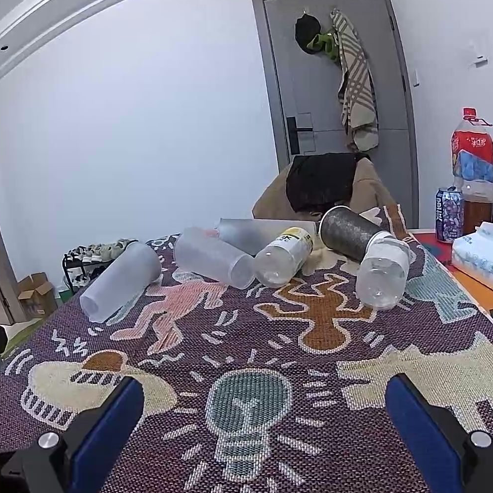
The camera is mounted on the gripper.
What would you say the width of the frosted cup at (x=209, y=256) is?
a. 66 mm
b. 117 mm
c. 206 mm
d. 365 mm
a.
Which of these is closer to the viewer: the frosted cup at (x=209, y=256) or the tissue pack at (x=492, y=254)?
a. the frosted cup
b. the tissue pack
b.
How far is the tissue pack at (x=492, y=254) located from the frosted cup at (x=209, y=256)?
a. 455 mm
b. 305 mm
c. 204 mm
a.
